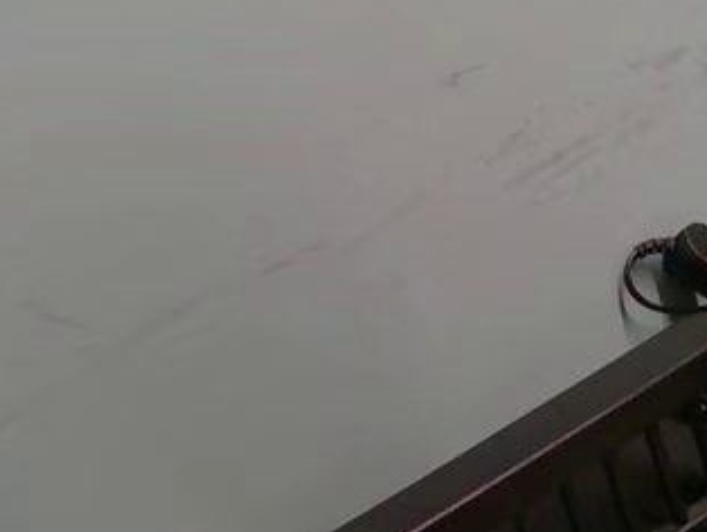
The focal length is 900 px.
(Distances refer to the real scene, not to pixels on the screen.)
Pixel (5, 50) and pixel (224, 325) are 15.0 cm apart.
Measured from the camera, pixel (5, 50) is 35.0 cm away.
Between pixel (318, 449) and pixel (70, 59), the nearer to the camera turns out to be pixel (70, 59).
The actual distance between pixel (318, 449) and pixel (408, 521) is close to 7.8 cm.
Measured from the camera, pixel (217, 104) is 38.7 cm away.
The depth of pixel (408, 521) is 37.9 cm.
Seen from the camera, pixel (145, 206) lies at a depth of 38.5 cm.
